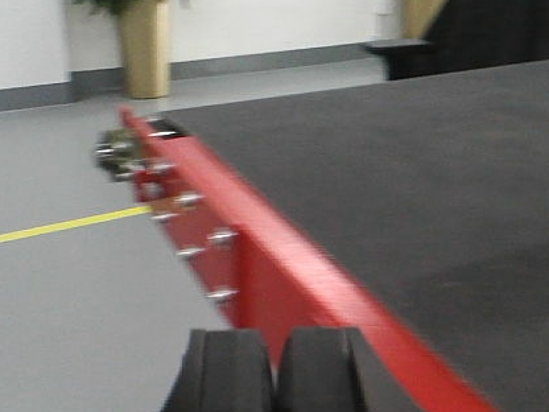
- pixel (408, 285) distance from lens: 47.6 cm
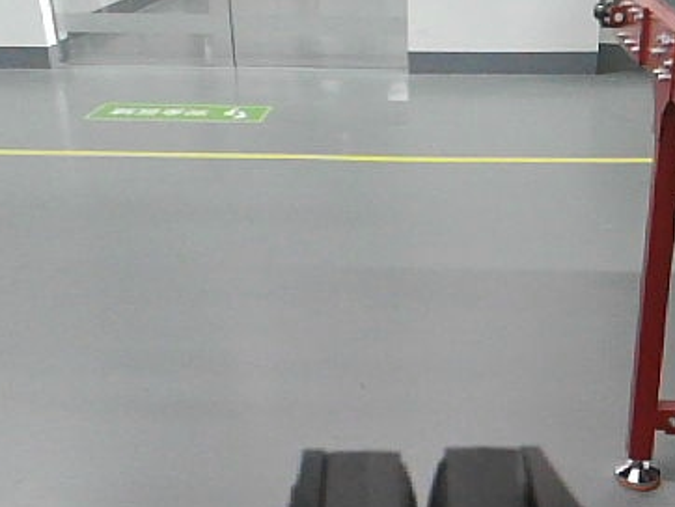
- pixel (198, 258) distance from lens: 248.8 cm
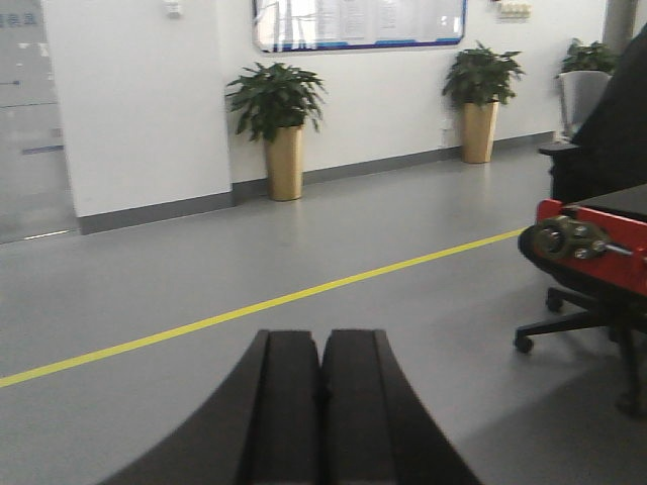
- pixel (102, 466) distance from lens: 129.6 cm
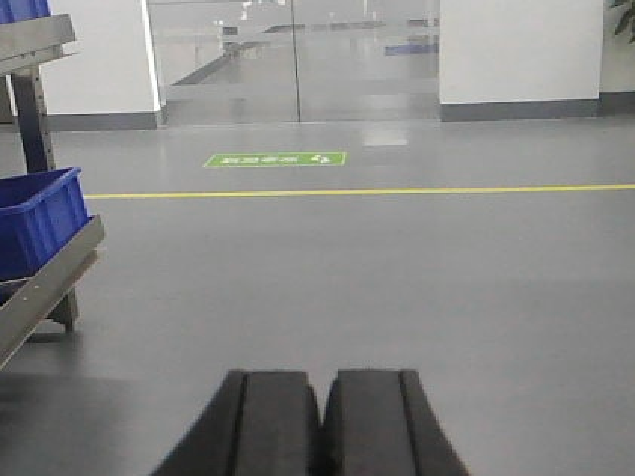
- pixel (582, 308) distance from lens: 212.5 cm
